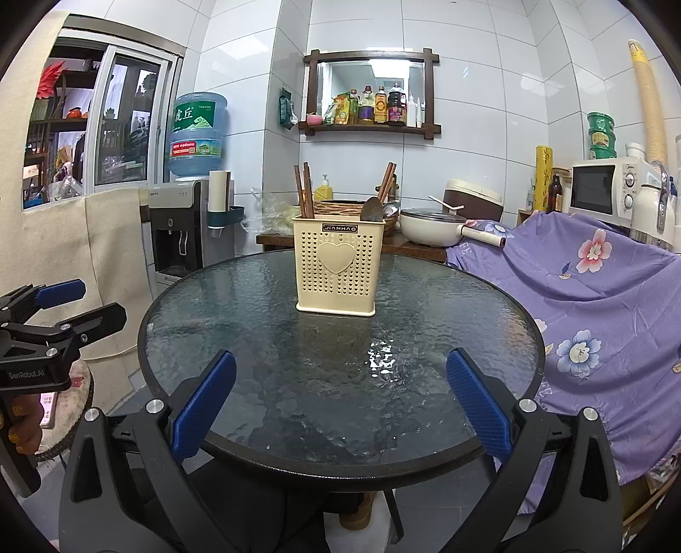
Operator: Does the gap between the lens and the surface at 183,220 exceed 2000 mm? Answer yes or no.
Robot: no
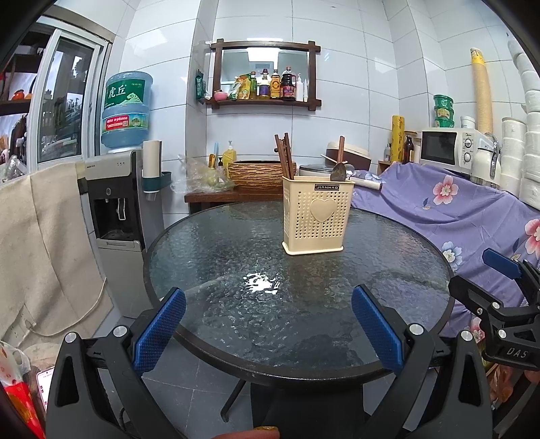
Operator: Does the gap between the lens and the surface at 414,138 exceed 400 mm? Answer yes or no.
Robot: yes
